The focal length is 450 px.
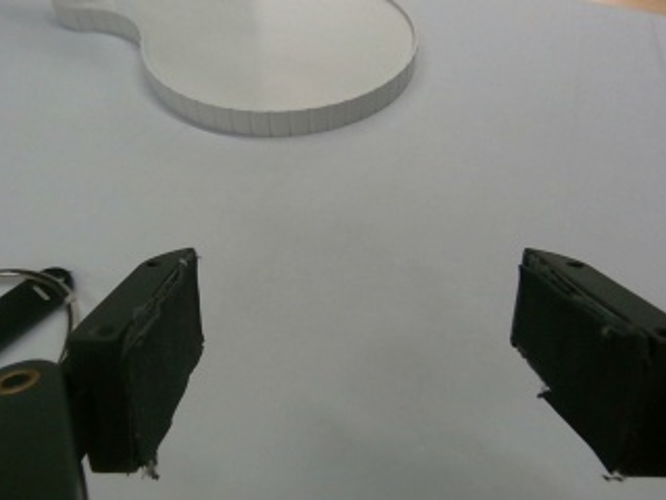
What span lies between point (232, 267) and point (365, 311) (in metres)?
0.058

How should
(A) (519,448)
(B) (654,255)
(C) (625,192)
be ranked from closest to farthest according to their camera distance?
(A) (519,448) < (B) (654,255) < (C) (625,192)

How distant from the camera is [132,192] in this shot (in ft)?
0.697

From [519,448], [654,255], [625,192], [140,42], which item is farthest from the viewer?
[140,42]

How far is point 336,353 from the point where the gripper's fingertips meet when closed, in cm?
6.4

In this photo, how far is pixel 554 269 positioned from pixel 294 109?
174 mm

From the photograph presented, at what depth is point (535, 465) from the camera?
5.82 inches

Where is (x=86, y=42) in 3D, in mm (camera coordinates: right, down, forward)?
(-163, -137, 292)

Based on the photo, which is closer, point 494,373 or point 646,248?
point 494,373

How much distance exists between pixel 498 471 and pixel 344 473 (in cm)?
4.9

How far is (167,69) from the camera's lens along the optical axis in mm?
251

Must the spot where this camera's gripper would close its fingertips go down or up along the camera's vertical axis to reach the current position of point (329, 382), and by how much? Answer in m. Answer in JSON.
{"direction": "down", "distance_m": 0.041}

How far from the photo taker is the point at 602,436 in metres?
0.075

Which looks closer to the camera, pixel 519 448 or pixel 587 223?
pixel 519 448

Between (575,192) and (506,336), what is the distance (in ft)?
0.301

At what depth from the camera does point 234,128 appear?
23.7 centimetres

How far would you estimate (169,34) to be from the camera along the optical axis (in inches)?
10.93

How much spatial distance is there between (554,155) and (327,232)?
0.128 metres

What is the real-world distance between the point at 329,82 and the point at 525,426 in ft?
0.624

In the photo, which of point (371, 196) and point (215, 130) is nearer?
point (371, 196)

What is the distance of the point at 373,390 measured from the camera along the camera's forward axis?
0.526 feet

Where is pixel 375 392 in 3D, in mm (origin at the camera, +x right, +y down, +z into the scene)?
(15, 50, 160)

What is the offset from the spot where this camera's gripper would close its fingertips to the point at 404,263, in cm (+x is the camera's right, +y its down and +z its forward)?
(2.5, -0.1, 8.1)

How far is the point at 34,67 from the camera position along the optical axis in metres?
0.273

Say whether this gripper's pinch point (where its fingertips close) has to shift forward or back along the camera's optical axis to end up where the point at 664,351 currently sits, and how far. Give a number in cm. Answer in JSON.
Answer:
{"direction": "back", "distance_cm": 4.8}

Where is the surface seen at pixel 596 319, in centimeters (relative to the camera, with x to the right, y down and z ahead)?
(4.3, 1.1, 7.4)

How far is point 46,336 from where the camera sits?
0.167 metres
